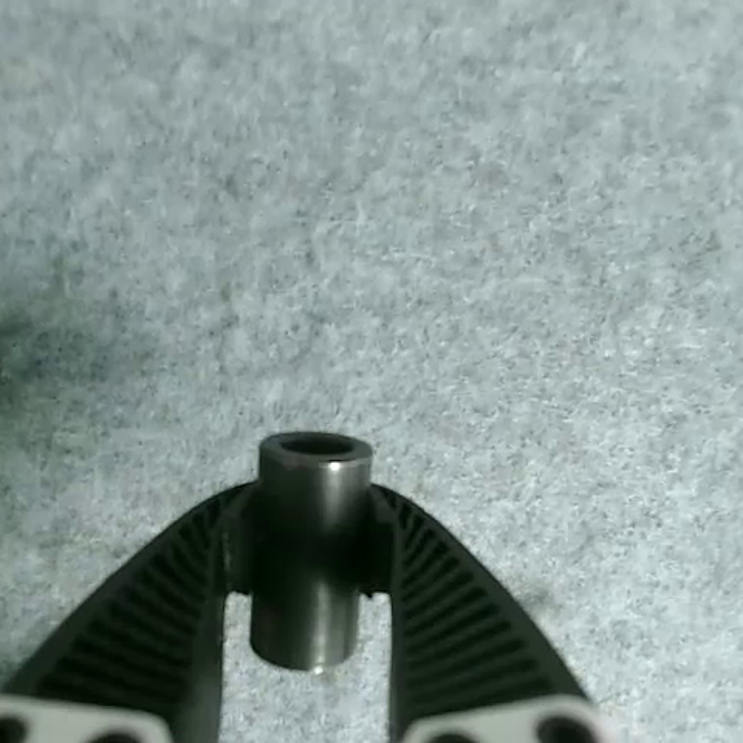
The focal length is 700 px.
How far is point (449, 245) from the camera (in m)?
0.21
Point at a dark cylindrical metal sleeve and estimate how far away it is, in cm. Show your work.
Position in the image: (311, 488)
Opposite edges: (303, 669), (313, 434)
Apparent size = √((313 - 303)² + (669 - 434)²) = 235 px
Real size ≈ 4.0 cm
Depth = focal length · real size / apparent size = 700 · 4.0 / 235 = 11.9 cm
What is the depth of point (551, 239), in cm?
22.3
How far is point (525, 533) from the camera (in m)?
0.22
